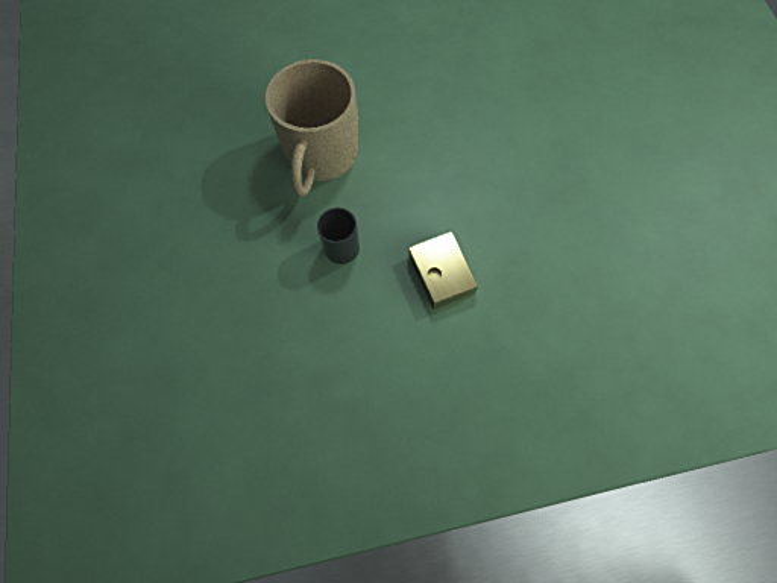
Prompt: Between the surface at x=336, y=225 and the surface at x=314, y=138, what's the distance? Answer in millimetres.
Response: 88

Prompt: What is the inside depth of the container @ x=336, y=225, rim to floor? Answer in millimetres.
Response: 42

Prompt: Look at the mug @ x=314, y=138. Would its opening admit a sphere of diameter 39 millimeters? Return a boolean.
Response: True

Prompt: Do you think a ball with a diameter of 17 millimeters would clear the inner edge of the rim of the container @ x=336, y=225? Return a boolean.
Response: True

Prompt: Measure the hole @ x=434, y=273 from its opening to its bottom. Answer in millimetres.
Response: 6

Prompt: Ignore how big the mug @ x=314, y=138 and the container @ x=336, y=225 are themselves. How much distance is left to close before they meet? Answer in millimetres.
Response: 35

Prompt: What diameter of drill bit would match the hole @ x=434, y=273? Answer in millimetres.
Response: 14

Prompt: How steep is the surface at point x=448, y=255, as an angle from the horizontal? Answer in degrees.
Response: 0

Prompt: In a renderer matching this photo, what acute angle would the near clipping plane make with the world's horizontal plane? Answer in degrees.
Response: 21

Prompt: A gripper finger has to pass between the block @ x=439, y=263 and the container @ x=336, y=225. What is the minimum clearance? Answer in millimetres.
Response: 52

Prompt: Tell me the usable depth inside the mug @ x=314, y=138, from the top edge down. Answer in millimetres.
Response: 82

